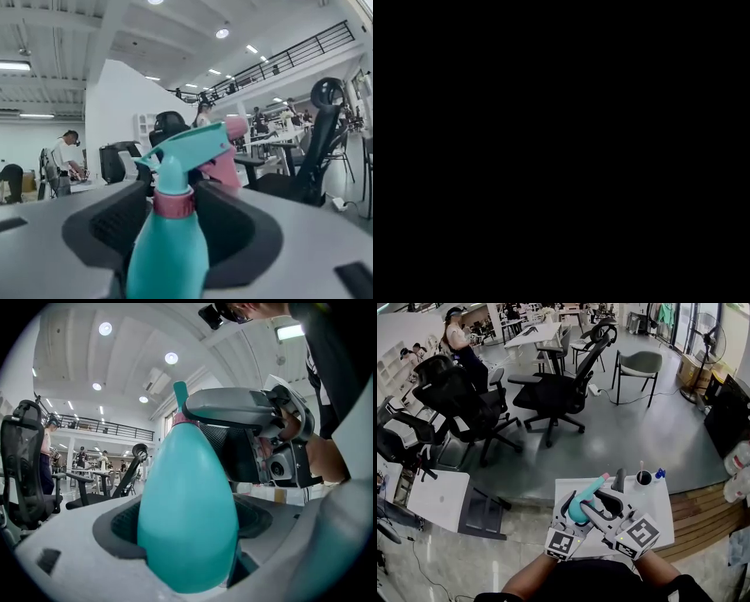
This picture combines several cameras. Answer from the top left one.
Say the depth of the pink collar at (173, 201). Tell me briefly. 95 millimetres or so.
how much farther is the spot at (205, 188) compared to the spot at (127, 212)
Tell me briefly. By about 21 millimetres.
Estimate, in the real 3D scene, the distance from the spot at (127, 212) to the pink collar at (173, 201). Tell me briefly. I'd say 29 millimetres.
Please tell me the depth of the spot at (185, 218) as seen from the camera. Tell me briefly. 107 millimetres.
